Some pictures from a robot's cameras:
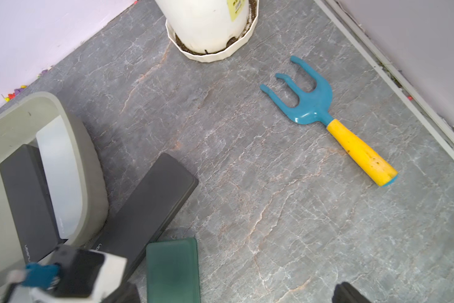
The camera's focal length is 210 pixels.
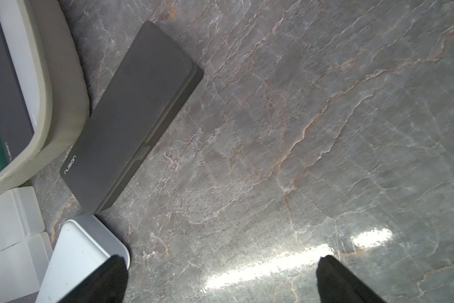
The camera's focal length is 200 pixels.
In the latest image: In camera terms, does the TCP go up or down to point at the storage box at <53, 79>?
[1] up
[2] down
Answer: 1
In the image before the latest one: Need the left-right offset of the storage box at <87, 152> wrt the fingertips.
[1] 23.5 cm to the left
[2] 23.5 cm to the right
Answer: 1
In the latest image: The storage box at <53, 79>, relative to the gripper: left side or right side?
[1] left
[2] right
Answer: 1
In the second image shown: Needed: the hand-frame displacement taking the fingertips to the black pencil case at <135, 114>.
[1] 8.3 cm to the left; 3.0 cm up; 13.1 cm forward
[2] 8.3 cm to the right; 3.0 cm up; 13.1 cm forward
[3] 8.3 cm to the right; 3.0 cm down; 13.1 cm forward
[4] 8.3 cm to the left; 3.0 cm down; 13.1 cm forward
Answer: 1
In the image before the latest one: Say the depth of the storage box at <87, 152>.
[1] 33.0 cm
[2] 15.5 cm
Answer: 1
